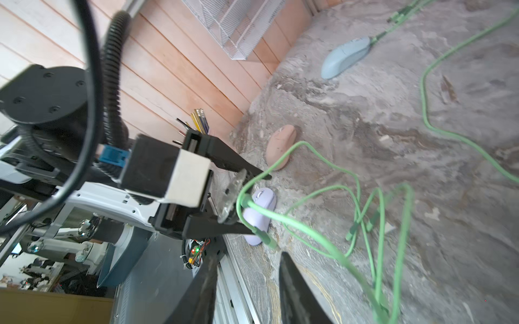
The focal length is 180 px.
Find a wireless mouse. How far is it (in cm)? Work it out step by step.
Position in the image: (282, 139)
Edges: (265, 157), (294, 127)
Span in pixels = √((294 - 265)² + (157 - 127)²) = 42 px
True span ≈ 9.2 cm
Distance from the camera = focal length × true span / span in pixels = 180 × 9.2 / 42 = 39.4 cm
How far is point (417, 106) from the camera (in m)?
0.273
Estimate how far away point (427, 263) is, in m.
0.194
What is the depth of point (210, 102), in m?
0.678
